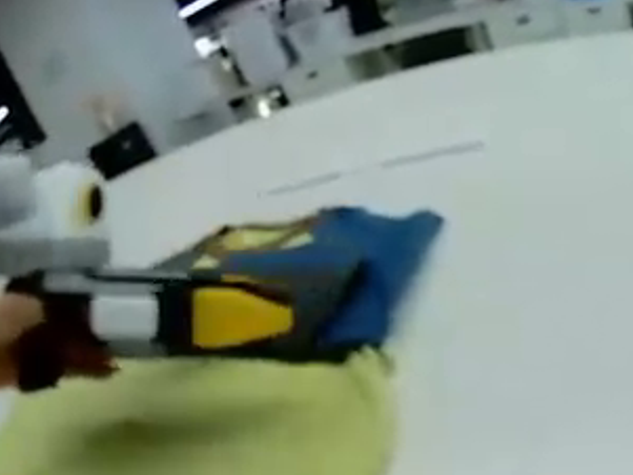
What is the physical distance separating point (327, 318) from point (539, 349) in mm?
128

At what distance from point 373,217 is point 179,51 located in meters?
3.226

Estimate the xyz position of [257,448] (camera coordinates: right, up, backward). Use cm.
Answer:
(-2.9, -10.7, -20.3)

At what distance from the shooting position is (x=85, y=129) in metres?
2.767

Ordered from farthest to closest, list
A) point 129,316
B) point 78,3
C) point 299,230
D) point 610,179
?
point 78,3
point 299,230
point 610,179
point 129,316

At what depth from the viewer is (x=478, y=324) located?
0.230 metres

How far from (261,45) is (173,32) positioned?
1.108 meters

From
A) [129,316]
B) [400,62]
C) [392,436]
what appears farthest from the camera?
[400,62]

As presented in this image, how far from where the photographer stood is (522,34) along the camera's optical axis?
6.332 feet

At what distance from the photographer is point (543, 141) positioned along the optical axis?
0.402m

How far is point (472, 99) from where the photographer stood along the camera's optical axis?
61.2 centimetres

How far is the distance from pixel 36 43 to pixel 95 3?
1.884 ft

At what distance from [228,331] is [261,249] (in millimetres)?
188

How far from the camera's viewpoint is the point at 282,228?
0.435 m

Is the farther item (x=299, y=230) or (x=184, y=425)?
(x=299, y=230)

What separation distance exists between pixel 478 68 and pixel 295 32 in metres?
1.861

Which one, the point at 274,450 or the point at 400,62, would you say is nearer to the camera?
the point at 274,450

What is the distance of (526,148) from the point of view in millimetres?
404

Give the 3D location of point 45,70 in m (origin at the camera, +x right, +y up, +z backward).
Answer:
(-1.915, 1.287, -2.604)

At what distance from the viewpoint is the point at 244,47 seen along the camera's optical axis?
7.929 ft

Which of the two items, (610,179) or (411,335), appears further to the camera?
(610,179)

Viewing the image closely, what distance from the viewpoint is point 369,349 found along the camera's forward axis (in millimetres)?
228

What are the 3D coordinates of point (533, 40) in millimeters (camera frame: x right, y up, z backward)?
(1126, 1037, -1926)
